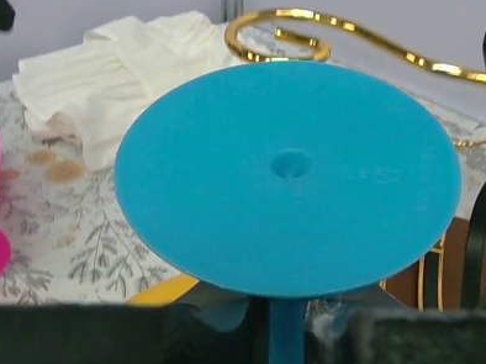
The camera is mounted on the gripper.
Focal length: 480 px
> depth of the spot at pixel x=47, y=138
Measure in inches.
22.3 inches
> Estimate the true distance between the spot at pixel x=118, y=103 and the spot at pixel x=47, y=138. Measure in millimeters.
87 millimeters
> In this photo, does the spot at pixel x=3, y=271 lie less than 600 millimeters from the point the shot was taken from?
yes
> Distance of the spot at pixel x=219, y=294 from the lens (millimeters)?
86 millimeters
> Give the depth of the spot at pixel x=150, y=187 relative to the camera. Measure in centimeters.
9.8 centimeters
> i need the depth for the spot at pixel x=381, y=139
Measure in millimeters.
105 millimeters
